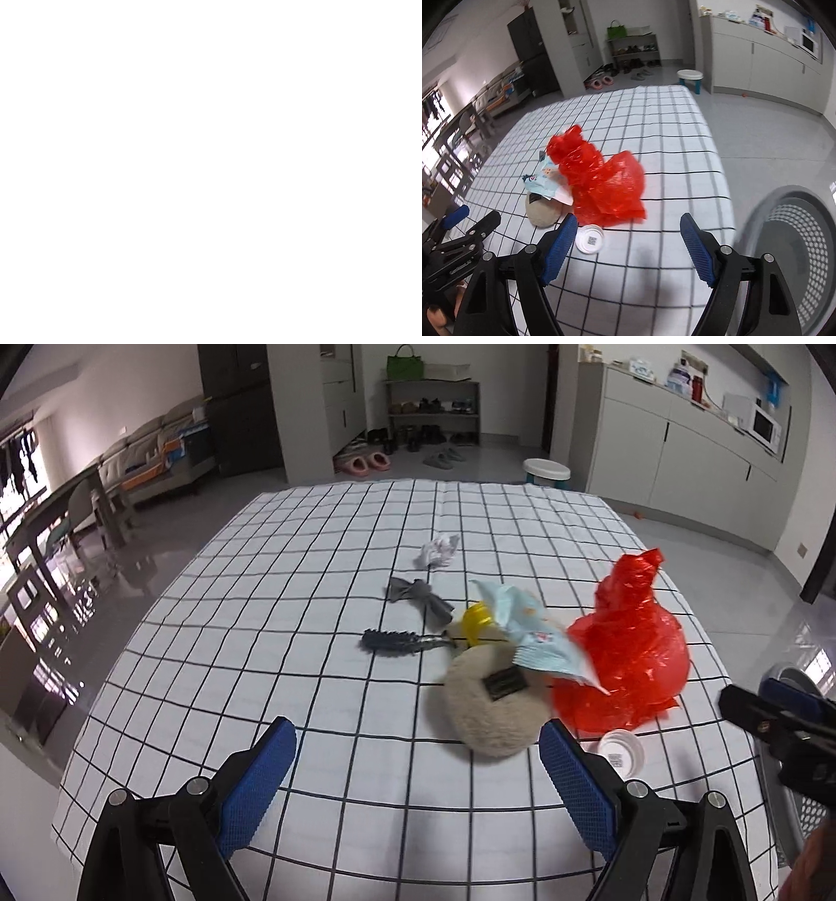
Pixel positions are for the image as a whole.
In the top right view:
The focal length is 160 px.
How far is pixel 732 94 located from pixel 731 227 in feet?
5.661

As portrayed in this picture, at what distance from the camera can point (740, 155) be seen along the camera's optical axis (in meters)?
0.804

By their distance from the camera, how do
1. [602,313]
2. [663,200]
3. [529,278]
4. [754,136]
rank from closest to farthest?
[529,278] → [602,313] → [663,200] → [754,136]

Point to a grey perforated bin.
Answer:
(800,251)

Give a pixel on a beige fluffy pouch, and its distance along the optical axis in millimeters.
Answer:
(542,214), 198 millimeters

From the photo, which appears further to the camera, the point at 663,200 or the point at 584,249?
the point at 663,200

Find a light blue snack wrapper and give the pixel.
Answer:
[545, 179]

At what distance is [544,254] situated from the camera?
2.60 inches

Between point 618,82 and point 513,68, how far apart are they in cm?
230.8

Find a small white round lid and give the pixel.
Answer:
(590,238)

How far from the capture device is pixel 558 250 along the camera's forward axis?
76 mm

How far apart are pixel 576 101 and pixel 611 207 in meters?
0.483

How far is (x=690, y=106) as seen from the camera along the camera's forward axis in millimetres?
375

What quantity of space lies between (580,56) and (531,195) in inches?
86.08

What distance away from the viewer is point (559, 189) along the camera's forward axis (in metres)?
0.195

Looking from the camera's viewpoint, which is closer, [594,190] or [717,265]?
[717,265]

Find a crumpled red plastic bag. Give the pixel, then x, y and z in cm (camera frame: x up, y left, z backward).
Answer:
[600, 179], at (-1.3, 3.1, -18.0)

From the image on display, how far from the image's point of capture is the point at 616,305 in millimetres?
132

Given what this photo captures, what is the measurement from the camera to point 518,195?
0.274m

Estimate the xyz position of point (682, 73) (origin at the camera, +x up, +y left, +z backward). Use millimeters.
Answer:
(919, -511, -1315)

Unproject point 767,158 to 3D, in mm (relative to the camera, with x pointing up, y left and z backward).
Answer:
(78, -866, -745)

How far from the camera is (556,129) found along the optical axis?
41.7 centimetres
